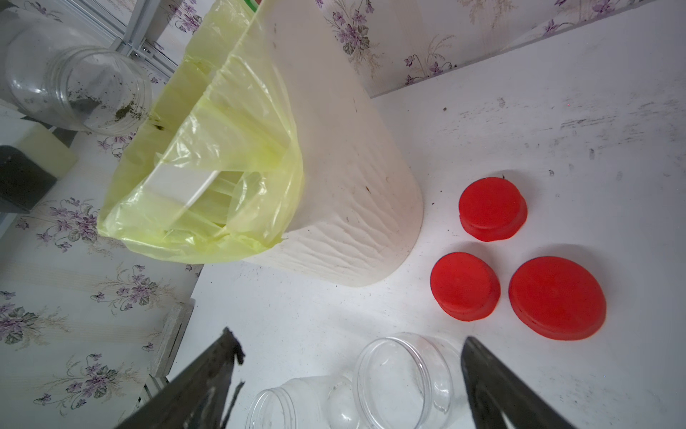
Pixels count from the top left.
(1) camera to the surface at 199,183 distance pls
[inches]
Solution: ~5.6 inches.
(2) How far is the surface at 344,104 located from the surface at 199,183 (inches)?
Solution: ~4.8 inches.
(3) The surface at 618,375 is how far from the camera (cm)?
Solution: ~19.9 centimeters.
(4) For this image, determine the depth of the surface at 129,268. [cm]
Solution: ~64.3 centimeters.
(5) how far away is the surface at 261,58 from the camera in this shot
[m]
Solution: ~0.130 meters.
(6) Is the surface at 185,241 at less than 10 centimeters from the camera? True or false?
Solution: False.
